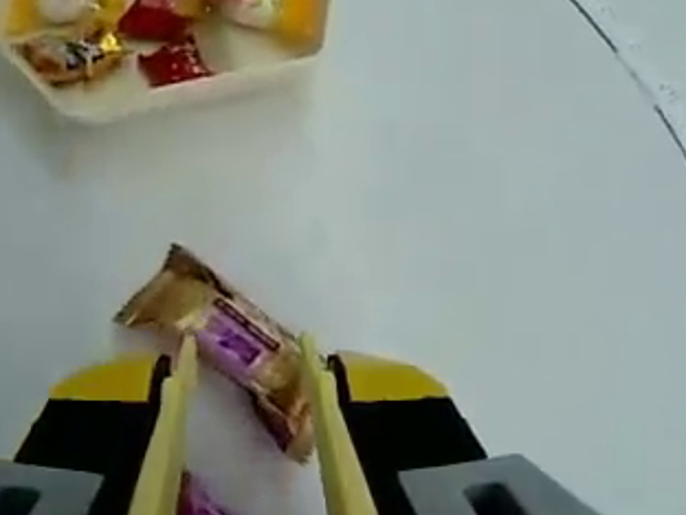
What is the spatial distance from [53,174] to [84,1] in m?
0.104

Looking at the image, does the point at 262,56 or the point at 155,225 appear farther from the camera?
the point at 262,56

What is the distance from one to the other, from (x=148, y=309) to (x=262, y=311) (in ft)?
0.143

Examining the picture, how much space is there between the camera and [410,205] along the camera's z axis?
20.9 cm

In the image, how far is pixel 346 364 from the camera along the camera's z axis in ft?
0.335

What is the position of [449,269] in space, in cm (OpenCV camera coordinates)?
(4.7, 0.7, 20.2)

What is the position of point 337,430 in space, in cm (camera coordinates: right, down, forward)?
(0.0, 3.3, 8.4)

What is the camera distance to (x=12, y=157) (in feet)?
0.574

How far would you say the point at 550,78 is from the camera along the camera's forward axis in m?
0.268

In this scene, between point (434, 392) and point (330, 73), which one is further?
point (330, 73)

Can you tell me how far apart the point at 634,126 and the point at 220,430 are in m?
0.306

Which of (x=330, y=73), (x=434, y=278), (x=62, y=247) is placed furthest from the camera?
(x=330, y=73)

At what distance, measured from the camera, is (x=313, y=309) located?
0.183m

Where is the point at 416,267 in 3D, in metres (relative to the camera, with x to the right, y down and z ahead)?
(0.032, 0.005, 0.199)

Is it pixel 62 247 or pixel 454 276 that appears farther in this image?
pixel 454 276

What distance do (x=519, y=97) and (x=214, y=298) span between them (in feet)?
0.681

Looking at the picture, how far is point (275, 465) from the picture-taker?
15.9 cm

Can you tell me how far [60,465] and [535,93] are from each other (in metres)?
0.288

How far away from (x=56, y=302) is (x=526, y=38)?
0.318m

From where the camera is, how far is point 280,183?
20.0 cm

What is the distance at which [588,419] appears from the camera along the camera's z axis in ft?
0.618

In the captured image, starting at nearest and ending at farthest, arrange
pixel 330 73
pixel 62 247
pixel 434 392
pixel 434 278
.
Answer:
pixel 434 392, pixel 62 247, pixel 434 278, pixel 330 73

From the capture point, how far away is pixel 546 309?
0.205 meters
